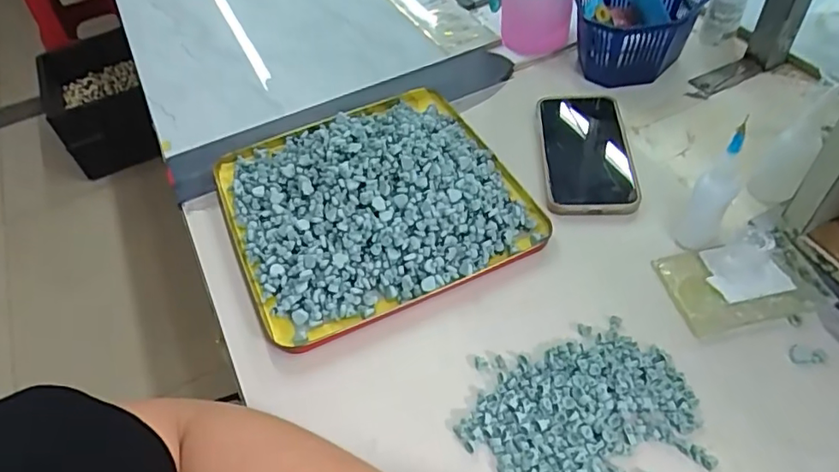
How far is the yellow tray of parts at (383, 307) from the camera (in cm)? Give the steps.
Opposite edges: (253, 308), (528, 193)
True size ~ 25.8 cm
Size in pixels = sqrt((528 - 253)**2 + (308 - 193)**2) = 298 px
Focal length ~ 570 px
Distance = focal length * true size / size in pixels = 570 * 25.8 / 298 = 49.3 cm
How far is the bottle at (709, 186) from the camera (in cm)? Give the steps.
Opposite edges: (748, 115), (685, 248)
True size ~ 11.0 cm
Size in pixels = sqrt((748 - 685)**2 + (248 - 115)**2) = 147 px
Distance = focal length * true size / size in pixels = 570 * 11.0 / 147 = 42.7 cm
